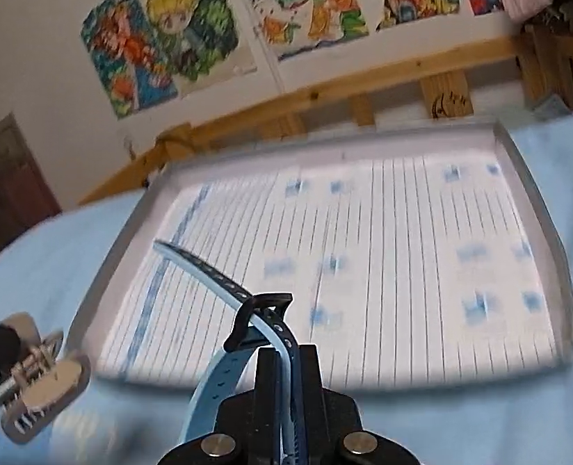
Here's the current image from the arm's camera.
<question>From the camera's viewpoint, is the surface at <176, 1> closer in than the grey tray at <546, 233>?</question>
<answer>No</answer>
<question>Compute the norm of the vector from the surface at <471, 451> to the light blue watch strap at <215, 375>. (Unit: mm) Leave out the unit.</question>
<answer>138</answer>
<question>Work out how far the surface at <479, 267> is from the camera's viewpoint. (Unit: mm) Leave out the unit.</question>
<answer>273</answer>
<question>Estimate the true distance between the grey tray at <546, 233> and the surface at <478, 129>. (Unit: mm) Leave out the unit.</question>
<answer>147</answer>
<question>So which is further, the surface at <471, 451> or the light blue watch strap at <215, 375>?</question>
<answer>surface at <471, 451></answer>
